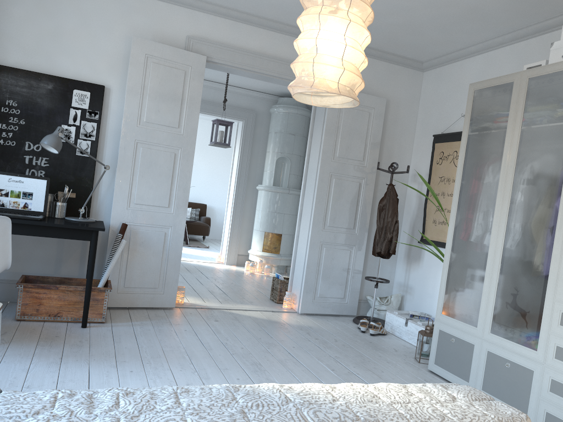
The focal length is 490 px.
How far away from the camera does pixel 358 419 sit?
1227mm

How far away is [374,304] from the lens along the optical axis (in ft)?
16.4

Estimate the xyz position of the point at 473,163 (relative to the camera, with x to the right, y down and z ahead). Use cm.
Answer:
(244, -72, 619)

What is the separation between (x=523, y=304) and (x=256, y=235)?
3.97 m

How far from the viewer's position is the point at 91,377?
9.02ft

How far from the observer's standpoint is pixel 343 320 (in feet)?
16.5

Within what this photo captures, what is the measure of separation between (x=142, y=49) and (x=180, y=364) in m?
2.64

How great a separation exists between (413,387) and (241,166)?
649 centimetres

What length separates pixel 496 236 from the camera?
3.22 m

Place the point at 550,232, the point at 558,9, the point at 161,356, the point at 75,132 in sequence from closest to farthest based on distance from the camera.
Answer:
the point at 161,356
the point at 558,9
the point at 75,132
the point at 550,232

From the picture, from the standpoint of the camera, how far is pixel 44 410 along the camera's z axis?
3.57 ft

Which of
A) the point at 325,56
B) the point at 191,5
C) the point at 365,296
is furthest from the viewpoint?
the point at 365,296

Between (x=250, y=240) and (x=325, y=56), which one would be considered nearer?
(x=325, y=56)

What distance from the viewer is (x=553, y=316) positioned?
278cm

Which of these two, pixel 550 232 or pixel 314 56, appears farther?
pixel 550 232

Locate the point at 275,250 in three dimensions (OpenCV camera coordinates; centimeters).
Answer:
(-9, 47, 752)

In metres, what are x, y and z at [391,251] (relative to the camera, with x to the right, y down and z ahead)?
(1.08, 0.32, 4.81)

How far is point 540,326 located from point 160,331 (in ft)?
12.1

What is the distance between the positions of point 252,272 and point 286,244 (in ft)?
2.43

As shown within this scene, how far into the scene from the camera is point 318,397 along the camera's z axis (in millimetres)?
1321

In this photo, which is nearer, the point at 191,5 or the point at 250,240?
the point at 191,5

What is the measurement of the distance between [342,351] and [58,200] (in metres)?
2.59

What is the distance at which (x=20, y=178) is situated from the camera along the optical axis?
370 cm
